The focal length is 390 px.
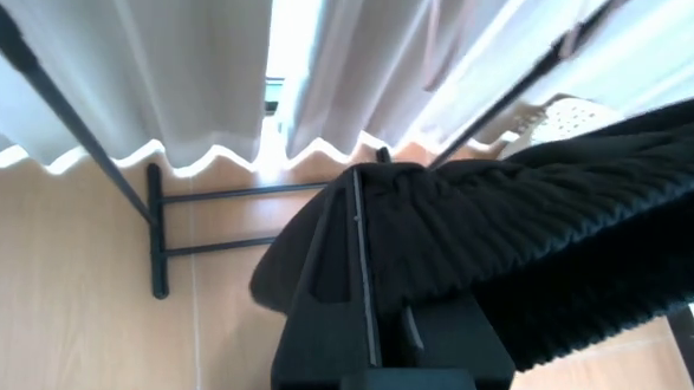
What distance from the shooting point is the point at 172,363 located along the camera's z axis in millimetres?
1025

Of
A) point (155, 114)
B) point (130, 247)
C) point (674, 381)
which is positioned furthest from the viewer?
point (674, 381)

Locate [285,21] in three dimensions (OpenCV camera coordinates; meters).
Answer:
(-0.127, -0.358, 0.803)

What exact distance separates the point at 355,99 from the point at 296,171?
1.210ft

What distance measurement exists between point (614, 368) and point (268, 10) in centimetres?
153.6

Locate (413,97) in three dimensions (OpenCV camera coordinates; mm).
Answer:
(187, -276, 1105)

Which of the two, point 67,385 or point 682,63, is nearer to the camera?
point 67,385

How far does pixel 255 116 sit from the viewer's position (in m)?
1.02

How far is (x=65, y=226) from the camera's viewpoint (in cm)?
108.8

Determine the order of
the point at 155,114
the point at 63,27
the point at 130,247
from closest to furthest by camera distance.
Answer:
1. the point at 63,27
2. the point at 155,114
3. the point at 130,247

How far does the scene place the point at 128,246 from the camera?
3.630ft

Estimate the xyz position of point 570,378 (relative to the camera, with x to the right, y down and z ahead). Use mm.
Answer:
(737, 608, 1271)

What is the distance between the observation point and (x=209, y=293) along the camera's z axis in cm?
111.1

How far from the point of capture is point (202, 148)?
3.900 feet

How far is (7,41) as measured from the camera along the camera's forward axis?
1.335 feet

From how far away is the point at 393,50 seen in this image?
2.728 ft

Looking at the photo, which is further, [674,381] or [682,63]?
[674,381]

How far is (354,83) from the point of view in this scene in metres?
0.98

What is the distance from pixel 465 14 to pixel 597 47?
41.3 cm

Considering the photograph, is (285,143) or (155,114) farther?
(285,143)

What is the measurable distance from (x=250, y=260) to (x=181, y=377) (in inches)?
14.24

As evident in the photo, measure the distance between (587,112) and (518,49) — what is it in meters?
0.52

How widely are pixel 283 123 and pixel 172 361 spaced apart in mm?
731
